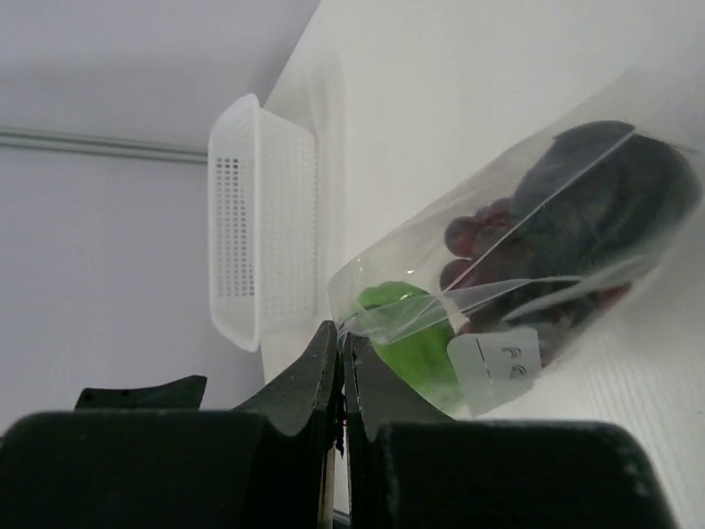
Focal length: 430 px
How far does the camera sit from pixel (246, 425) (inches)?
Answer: Around 1.3 in.
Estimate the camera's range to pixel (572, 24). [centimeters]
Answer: Around 29.1 cm.
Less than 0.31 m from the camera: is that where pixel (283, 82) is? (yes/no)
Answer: No.
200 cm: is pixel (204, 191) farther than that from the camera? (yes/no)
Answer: No.
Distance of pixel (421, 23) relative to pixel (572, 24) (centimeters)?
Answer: Around 17.5 cm.
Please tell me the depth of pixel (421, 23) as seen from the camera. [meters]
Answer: Around 0.425 m.
